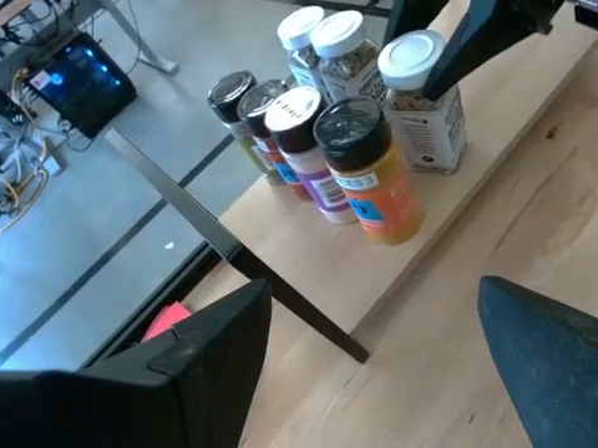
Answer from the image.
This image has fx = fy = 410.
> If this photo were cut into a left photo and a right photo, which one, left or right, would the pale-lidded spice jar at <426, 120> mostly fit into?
Right.
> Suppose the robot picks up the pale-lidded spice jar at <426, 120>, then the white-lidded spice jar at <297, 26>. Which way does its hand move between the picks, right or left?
Left.
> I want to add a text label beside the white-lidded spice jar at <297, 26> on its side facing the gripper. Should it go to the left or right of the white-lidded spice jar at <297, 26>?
Right.
